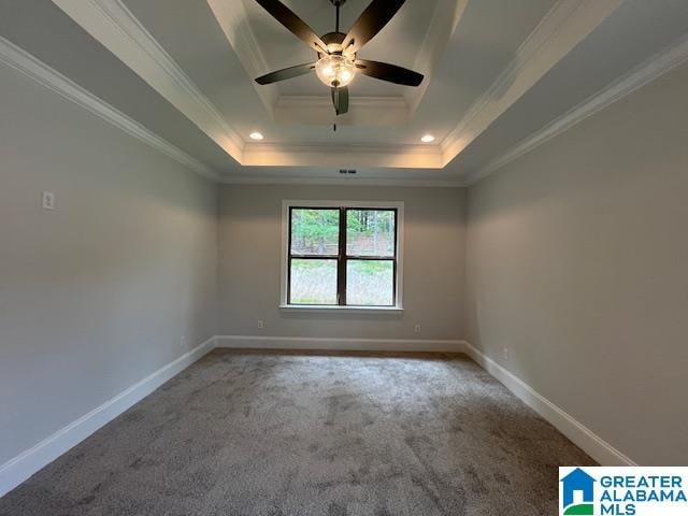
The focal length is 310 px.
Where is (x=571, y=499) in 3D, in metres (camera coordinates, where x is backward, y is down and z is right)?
(-1.73, 1.33, 1.25)

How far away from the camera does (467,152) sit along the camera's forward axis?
3.32 m

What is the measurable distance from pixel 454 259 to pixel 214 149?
11.2 ft

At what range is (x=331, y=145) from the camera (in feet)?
12.6

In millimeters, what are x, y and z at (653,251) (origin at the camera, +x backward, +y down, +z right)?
(-1791, -40, 1766)

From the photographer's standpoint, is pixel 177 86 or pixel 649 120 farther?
pixel 177 86

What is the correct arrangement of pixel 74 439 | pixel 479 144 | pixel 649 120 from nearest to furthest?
1. pixel 649 120
2. pixel 74 439
3. pixel 479 144

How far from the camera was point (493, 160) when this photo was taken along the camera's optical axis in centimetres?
355

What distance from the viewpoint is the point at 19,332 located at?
1862 mm

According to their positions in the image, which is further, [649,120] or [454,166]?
[454,166]

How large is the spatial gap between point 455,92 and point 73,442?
3.83m

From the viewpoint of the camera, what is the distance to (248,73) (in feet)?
7.69

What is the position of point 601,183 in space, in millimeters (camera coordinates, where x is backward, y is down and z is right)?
(-2166, -516, 1779)

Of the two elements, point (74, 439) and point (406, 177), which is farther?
point (406, 177)

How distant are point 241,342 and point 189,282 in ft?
4.04

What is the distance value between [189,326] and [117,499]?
226 centimetres

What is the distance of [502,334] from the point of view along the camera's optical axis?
345 centimetres

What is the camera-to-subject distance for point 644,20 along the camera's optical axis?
1449 mm

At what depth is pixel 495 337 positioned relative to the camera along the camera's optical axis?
142 inches

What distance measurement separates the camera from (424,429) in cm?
249

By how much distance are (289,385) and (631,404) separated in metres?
2.72

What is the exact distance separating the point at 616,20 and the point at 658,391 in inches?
76.0

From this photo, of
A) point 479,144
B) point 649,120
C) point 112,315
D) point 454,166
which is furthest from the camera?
point 454,166
